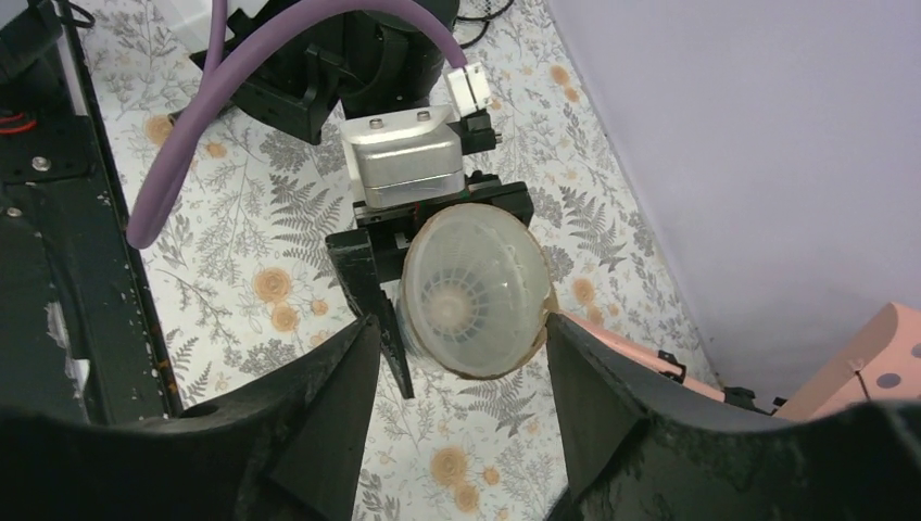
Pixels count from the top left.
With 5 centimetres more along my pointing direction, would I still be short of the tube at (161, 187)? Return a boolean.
False
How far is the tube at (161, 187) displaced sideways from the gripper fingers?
Left 8.9 centimetres.
